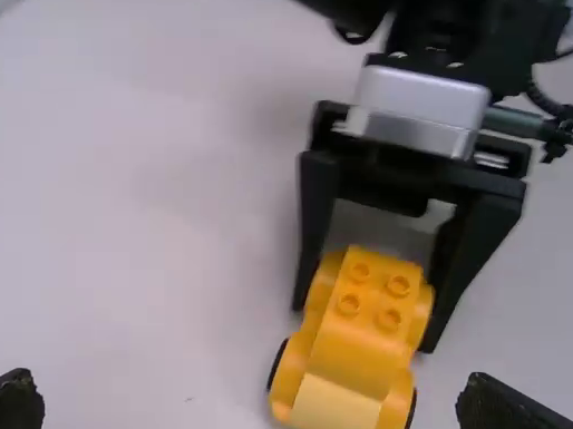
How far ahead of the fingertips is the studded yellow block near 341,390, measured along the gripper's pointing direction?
approx. 2.2 inches

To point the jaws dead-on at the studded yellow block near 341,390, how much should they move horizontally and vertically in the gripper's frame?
1.5 inches right, 2.2 inches down

